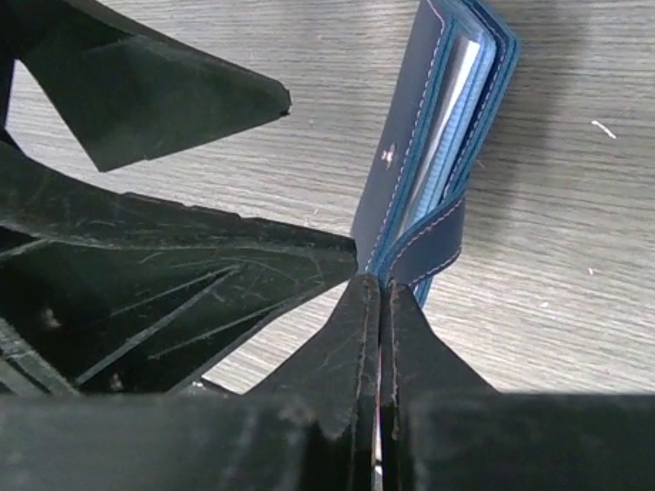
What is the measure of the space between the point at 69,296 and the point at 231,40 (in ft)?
0.61

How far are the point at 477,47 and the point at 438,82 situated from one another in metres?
0.01

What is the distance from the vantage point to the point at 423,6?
7.69 inches

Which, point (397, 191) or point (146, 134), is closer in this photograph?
point (397, 191)

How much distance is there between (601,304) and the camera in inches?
8.50

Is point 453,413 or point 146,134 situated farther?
point 146,134

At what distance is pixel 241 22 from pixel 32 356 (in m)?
0.20

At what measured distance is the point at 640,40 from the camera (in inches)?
7.22

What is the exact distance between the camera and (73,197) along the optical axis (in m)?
0.14

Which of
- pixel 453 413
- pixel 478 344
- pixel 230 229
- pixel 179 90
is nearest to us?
pixel 453 413

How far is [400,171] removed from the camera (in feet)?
0.60

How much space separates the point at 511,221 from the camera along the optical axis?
23.1 centimetres

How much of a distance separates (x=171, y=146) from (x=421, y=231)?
0.357ft

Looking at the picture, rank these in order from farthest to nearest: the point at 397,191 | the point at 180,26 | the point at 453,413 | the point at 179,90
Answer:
the point at 180,26, the point at 179,90, the point at 397,191, the point at 453,413

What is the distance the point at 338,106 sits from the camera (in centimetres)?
27.0

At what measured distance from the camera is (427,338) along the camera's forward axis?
10.3 cm

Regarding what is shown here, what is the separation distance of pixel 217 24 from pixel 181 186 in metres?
0.10

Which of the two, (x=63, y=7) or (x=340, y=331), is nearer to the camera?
(x=340, y=331)

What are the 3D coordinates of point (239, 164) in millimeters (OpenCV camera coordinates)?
(-45, -42, 323)

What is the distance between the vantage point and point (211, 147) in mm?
333

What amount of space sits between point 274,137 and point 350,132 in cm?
4.7

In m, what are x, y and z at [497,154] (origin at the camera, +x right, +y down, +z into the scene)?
(0.064, -0.034, 0.227)

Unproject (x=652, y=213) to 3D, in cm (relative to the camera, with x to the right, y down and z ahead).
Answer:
(10.9, -1.1, 19.5)
